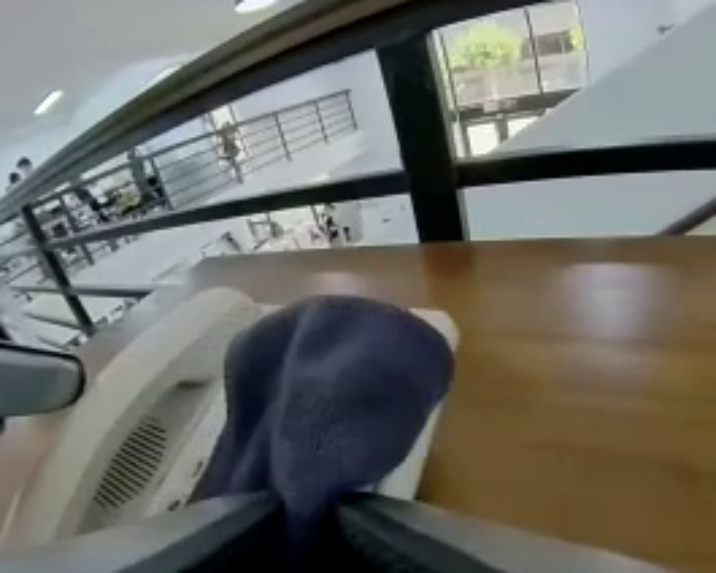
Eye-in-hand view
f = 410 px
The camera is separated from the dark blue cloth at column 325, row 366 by 116 mm.
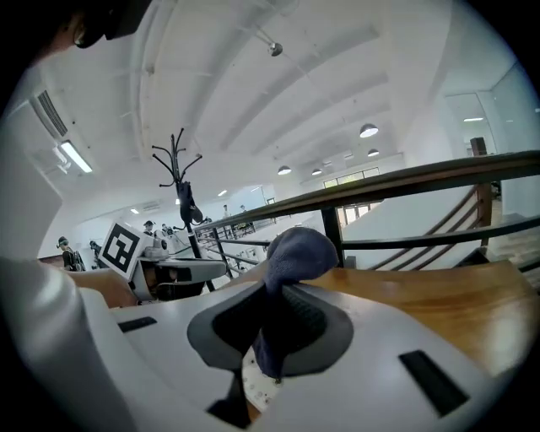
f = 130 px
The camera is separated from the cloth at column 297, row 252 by 109 mm.
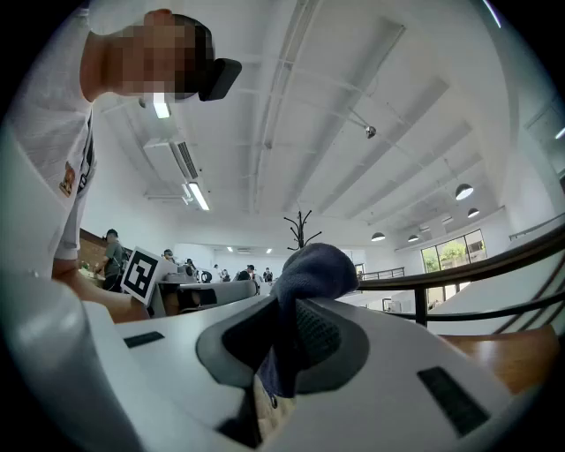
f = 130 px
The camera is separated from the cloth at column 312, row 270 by 107 mm.
